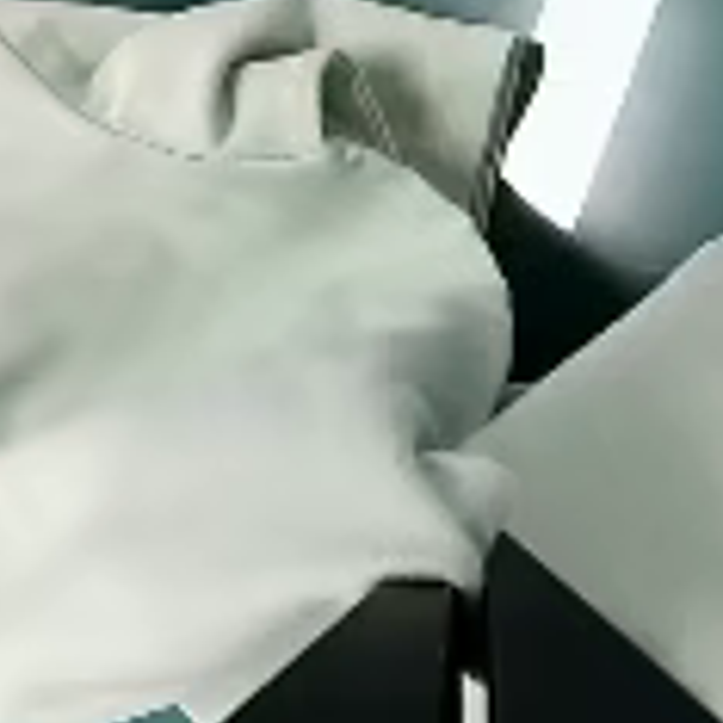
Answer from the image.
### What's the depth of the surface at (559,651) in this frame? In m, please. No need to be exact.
0.13 m

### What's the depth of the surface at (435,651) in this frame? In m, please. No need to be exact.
0.13 m

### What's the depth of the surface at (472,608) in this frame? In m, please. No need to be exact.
0.15 m

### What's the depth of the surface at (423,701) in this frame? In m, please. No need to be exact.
0.12 m

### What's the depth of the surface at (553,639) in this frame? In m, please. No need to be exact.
0.14 m

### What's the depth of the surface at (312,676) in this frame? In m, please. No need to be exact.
0.13 m

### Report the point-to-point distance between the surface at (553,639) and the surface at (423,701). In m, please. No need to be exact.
0.02 m

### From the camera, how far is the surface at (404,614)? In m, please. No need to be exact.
0.14 m

